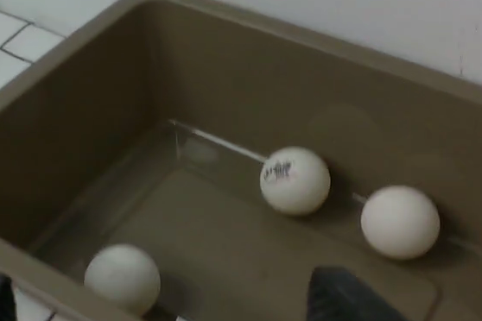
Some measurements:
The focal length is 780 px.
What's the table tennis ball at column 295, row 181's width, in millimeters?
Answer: 40 mm
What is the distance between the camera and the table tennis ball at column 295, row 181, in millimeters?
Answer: 449 mm
